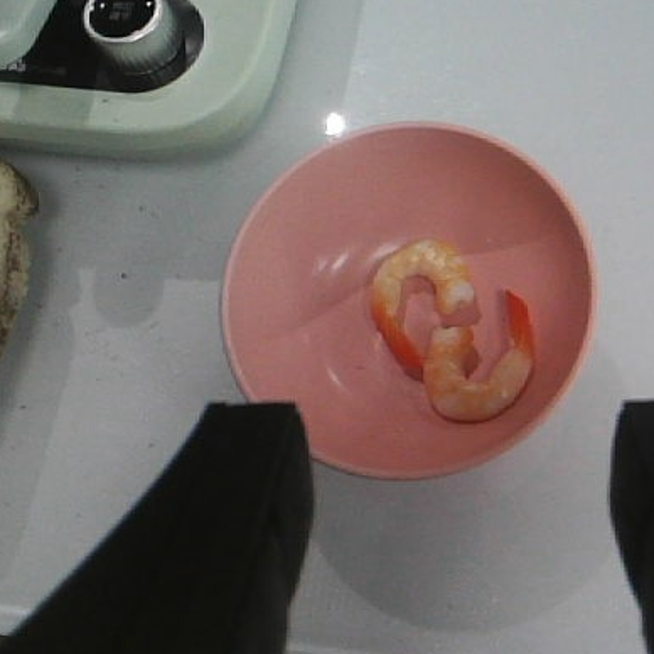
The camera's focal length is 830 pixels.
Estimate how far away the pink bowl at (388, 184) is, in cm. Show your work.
Real size ≈ 13.2 cm
Edges: (277, 181), (545, 415)
Apparent size = √((545 − 277)² + (415 − 181)²) = 356 px
Distance = focal length × real size ÷ apparent size = 830 × 13.2 ÷ 356 = 30.8 cm
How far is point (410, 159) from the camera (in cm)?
32.9
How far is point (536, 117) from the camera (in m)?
0.388
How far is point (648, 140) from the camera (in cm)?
37.8
